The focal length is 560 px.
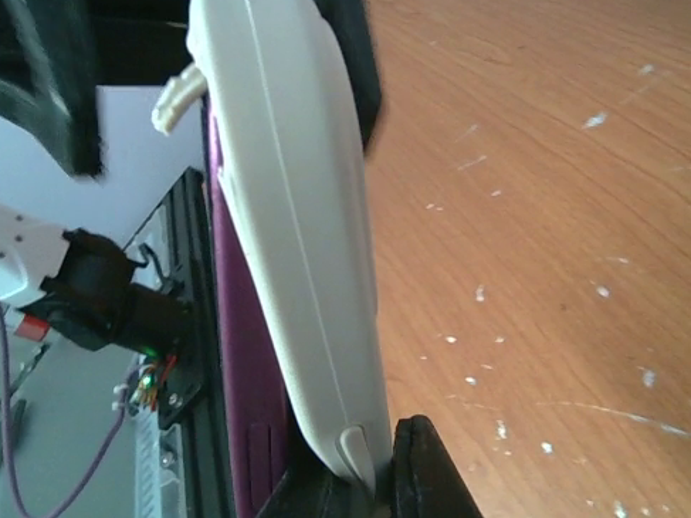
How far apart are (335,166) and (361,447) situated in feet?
0.12

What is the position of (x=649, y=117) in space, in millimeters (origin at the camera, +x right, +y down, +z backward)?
(164, -77, -291)

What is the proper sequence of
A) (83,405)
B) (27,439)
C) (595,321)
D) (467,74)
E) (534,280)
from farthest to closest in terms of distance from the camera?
(27,439), (83,405), (467,74), (534,280), (595,321)

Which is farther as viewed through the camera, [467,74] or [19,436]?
[19,436]

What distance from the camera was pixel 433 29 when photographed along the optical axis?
1.605ft

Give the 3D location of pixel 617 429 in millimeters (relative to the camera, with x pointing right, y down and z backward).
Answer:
(119, 74, -237)

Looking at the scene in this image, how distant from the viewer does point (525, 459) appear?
26.2cm

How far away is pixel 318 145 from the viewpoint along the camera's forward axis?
0.06 m

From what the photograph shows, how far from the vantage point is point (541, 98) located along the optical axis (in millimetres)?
356

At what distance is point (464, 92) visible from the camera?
41.6 centimetres

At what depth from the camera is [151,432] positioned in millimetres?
533

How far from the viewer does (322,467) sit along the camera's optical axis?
0.250 feet

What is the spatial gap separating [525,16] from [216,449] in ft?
1.34

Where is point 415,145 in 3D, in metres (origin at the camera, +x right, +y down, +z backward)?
(0.055, -0.089, -0.434)

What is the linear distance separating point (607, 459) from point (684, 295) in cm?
7.9

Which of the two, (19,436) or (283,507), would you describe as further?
(19,436)

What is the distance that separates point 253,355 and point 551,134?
0.31 metres

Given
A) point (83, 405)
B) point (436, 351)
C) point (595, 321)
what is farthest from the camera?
point (83, 405)

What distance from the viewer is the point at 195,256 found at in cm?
64.0

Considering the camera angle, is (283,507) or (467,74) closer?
(283,507)

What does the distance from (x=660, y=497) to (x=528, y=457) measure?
0.195 ft

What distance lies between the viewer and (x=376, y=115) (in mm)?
108

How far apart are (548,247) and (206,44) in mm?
276
